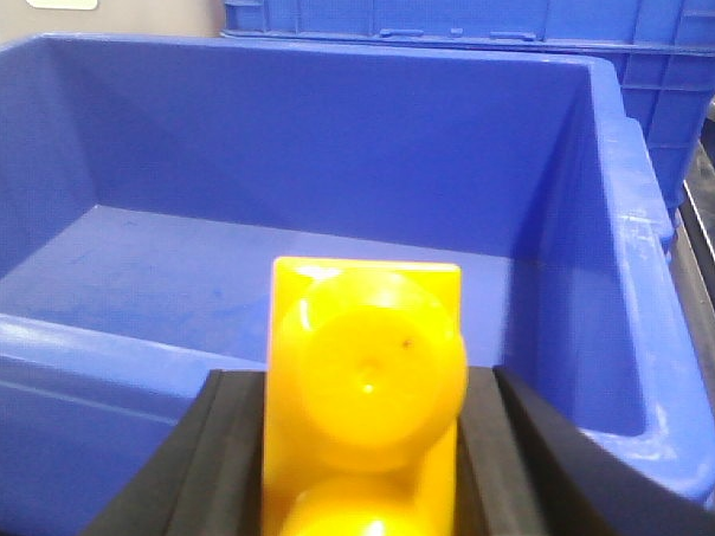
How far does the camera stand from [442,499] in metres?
0.092

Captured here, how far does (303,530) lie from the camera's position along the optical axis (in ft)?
0.279

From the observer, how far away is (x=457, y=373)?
0.273 ft

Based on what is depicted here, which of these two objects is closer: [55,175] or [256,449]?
[256,449]

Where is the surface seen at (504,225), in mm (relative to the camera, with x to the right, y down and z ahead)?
(122, -35, 484)

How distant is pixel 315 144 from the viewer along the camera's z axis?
492mm

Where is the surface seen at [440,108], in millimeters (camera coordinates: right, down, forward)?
(64, -122, 446)

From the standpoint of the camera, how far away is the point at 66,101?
1.751ft

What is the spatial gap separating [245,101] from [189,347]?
20.7 centimetres

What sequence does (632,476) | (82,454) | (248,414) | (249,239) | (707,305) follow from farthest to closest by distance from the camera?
(249,239)
(707,305)
(82,454)
(248,414)
(632,476)

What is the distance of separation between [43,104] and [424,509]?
545mm

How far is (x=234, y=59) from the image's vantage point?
470 mm

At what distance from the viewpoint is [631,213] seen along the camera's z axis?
238 mm

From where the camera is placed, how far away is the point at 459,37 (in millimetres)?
476

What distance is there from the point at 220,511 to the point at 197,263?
44.7 cm

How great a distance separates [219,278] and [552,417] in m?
0.421

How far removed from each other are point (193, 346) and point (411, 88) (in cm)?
25.0

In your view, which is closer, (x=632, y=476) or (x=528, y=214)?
(x=632, y=476)

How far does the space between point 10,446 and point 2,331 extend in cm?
7.1

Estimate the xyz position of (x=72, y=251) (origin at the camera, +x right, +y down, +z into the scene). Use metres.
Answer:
(-0.255, -0.015, 0.531)

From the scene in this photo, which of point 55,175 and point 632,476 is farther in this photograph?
point 55,175

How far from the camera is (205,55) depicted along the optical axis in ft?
1.558

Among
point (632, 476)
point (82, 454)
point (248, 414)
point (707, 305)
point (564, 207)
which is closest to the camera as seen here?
point (632, 476)
